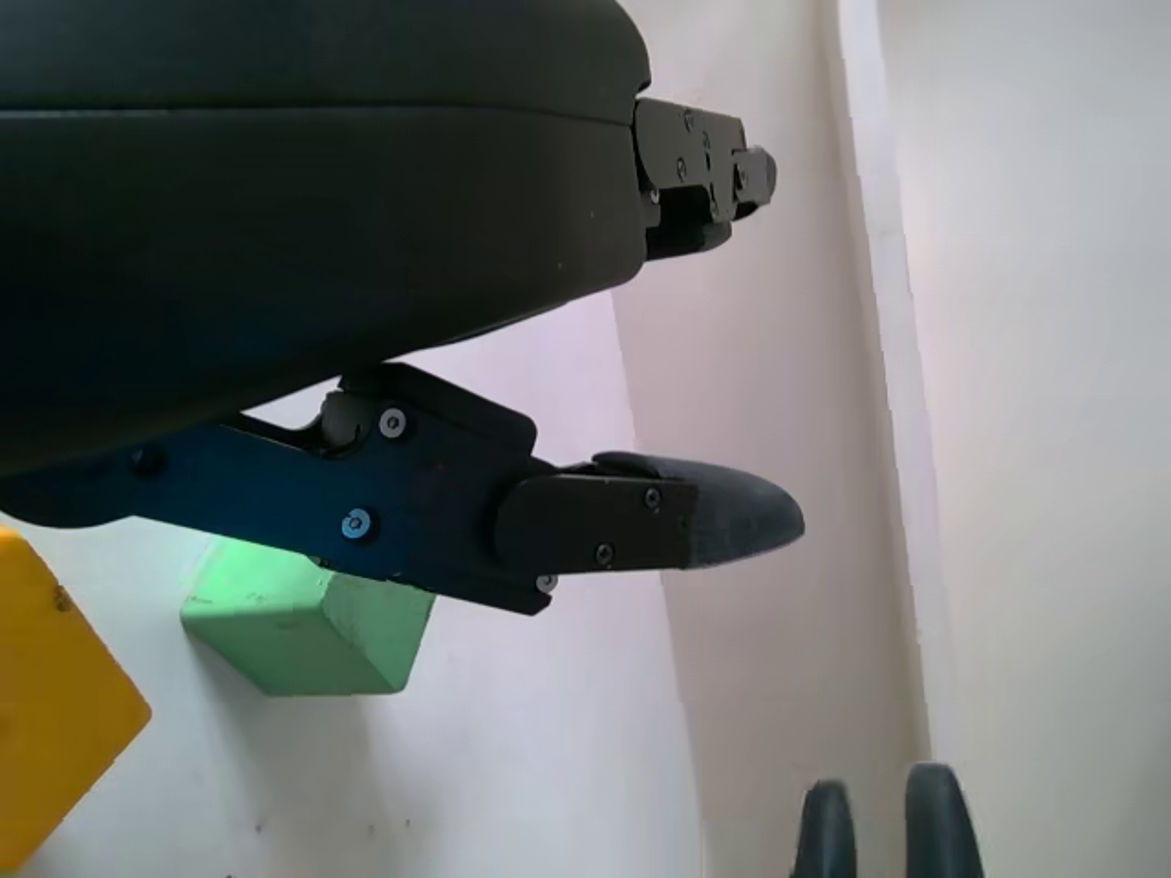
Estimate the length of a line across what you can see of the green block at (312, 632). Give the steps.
Physical size ≈ 6.1 cm
Edges: (189, 597), (412, 661)
Size in the image = √((412 - 189)² + (661 - 597)²) = 232 px
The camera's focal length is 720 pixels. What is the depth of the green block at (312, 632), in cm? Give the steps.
Distance = focal length · physical size / size in the image = 720 · 6.1 / 232 = 18.9 cm
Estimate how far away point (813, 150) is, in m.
0.52
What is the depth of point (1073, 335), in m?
0.57
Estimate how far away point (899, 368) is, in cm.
49.9
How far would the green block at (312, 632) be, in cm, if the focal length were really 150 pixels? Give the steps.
Distance = focal length · physical size / size in the image = 150 · 6.1 / 232 = 3.9 cm
